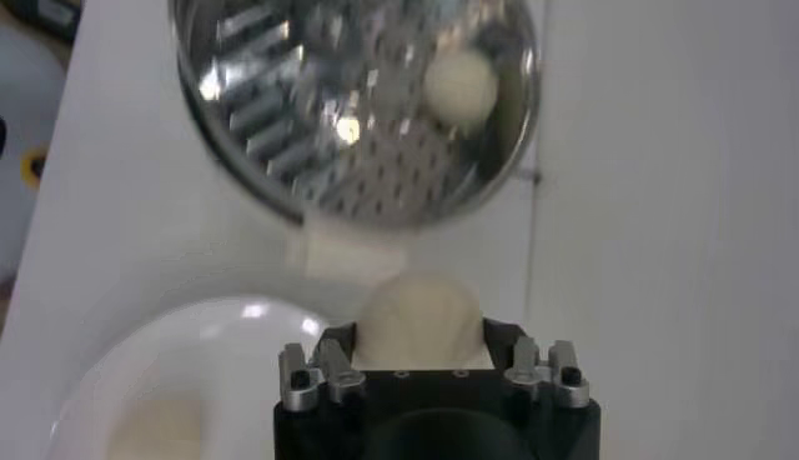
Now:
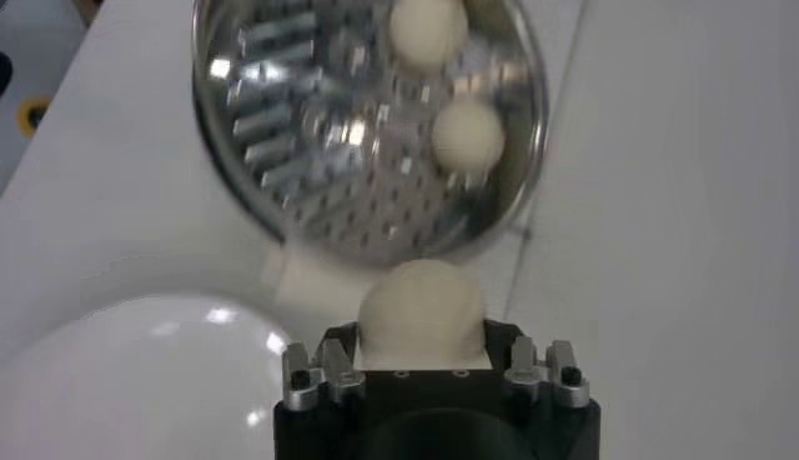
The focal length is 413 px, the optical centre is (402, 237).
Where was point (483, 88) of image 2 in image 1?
[465, 35]
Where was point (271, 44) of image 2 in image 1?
[247, 33]
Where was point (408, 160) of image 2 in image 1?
[406, 121]
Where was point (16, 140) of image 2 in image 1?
[24, 192]
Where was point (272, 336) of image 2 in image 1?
[306, 320]
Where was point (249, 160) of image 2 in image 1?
[250, 153]
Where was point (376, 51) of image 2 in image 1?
[352, 21]
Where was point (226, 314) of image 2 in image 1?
[260, 308]
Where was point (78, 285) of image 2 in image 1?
[117, 308]
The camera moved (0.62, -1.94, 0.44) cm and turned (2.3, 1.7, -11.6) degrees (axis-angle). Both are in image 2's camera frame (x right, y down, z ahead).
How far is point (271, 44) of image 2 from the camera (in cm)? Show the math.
In image 1: (247, 33)
Lens distortion: small
With the camera's turn undone = (247, 33) rotated by (-2.3, -1.7, 11.6) degrees = (279, 24)
Parallax in y = 24 - 44 = -20 px
Pixels from centre = 24 - 237 = -213 px
Depth = (focal length * move down - pixels from centre * move ahead) / parallax = (413 * (-1.94) - (-213) * 0.44) / (-20) = (-801.22 - (-93.72)) / (-20) = -707.5 / (-20) = 35.4 cm
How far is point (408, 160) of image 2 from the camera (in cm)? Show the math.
In image 1: (406, 121)
Lens distortion: small
With the camera's turn undone = (406, 121) rotated by (-2.3, -1.7, 11.6) degrees = (415, 141)
Parallax in y = 141 - 160 = -19 px
Pixels from centre = 141 - 237 = -96 px
Depth = (focal length * move down - pixels from centre * move ahead) / parallax = (413 * (-1.94) - (-96) * 0.44) / (-19) = (-801.22 - (-42.24)) / (-19) = -758.98 / (-19) = 39.9 cm
